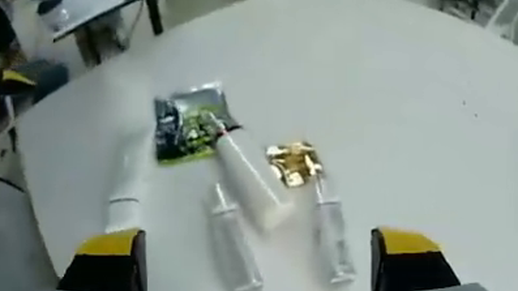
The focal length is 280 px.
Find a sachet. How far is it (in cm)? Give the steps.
Position in the image: (191, 123)
Edge pixels: (156, 134), (230, 113)
Apparent span = sqrt((230 - 156)**2 + (134 - 113)**2) = 77 px
True span ~ 11.5 cm
Distance from the camera = focal length * true span / apparent span = 280 * 11.5 / 77 = 41.8 cm
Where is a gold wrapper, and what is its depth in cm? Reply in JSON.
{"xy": [295, 162], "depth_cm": 33.7}
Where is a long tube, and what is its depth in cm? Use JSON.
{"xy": [123, 182], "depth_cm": 29.0}
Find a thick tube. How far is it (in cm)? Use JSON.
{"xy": [252, 172], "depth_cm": 28.2}
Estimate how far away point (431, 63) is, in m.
0.51
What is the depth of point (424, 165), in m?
0.32
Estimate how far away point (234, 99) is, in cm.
44.2
